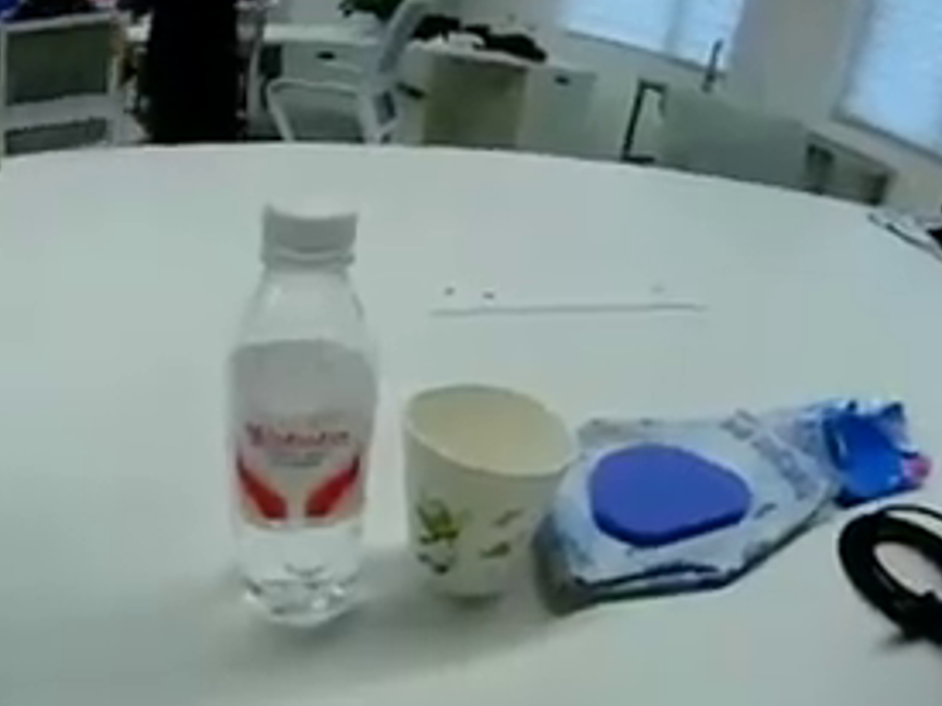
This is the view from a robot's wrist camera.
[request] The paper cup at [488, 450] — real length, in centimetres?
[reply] approximately 9.2 cm
